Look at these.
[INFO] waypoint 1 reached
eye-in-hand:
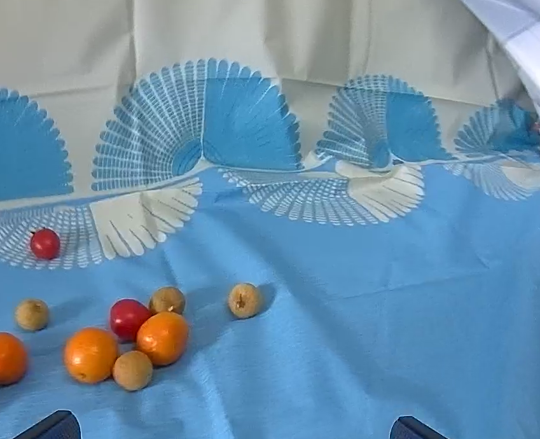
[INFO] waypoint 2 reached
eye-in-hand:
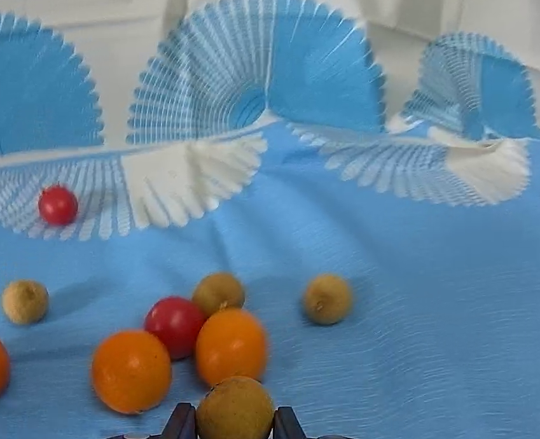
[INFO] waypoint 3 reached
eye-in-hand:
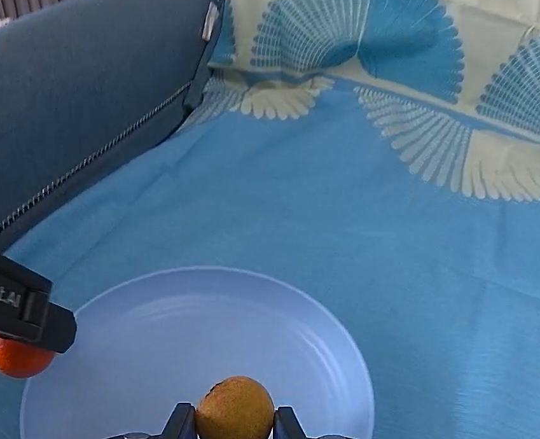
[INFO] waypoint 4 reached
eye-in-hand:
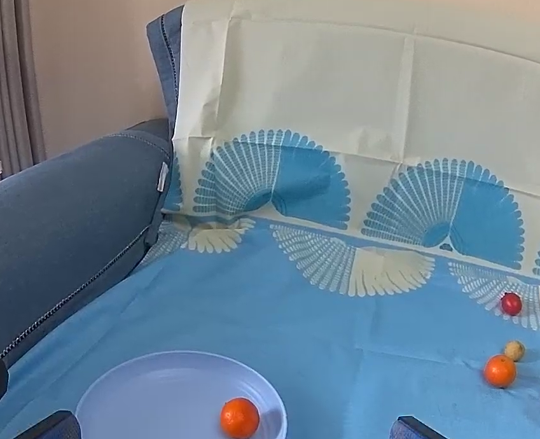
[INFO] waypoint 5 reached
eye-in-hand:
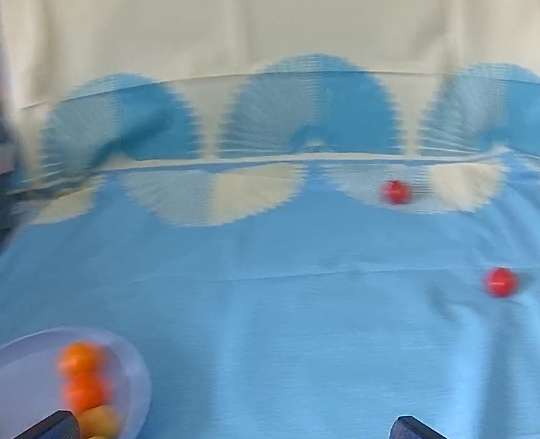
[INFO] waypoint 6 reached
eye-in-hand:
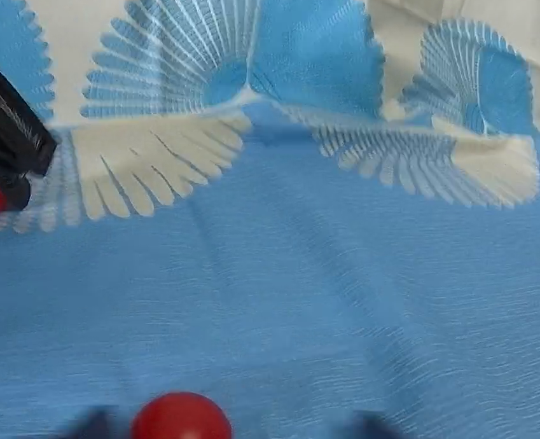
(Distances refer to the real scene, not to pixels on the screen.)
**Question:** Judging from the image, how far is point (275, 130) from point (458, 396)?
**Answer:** 9.3 inches

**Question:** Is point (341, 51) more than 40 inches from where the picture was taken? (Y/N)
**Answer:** N

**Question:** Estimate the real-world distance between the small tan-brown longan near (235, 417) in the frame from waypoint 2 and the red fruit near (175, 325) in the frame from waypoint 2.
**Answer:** 4.0 inches

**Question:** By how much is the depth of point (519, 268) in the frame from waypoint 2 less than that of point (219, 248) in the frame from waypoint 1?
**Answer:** 5.4 inches

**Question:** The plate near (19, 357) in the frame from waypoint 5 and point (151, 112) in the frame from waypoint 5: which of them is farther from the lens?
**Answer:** Point (151, 112) in the frame from waypoint 5

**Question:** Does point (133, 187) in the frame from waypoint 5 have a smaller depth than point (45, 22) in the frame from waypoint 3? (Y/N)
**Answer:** N

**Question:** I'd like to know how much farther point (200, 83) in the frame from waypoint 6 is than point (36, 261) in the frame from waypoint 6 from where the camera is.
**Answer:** 7.0 inches

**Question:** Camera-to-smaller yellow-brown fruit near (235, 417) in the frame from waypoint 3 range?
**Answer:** 4.6 inches

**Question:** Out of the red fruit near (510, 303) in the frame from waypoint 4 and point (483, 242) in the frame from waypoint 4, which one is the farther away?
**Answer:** Point (483, 242) in the frame from waypoint 4

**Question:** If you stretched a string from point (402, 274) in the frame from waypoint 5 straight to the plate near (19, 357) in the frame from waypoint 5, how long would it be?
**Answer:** 15.3 inches

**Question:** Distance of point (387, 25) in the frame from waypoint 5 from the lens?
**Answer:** 25.4 inches

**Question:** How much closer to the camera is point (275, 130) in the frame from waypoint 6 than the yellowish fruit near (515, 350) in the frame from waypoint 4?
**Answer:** 6.3 inches

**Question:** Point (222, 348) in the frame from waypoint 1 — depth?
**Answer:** 12.7 inches

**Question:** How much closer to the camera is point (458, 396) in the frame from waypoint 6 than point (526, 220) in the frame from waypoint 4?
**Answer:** 21.1 inches

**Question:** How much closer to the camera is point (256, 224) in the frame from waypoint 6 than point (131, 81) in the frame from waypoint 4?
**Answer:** 30.0 inches

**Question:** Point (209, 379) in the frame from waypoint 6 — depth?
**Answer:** 6.2 inches

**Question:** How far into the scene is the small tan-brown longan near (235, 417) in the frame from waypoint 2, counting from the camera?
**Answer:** 4.6 inches

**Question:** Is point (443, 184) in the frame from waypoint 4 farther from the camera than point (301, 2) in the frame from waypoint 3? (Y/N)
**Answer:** Y

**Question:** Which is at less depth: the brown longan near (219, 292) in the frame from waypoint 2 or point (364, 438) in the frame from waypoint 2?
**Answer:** Point (364, 438) in the frame from waypoint 2

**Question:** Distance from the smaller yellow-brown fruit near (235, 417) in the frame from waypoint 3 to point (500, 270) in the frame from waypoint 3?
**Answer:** 12.0 inches

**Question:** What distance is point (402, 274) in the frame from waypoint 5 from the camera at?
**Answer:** 18.7 inches

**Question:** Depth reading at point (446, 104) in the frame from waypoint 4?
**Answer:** 27.7 inches

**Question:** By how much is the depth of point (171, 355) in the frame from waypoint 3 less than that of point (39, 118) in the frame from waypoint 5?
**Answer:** 15.1 inches

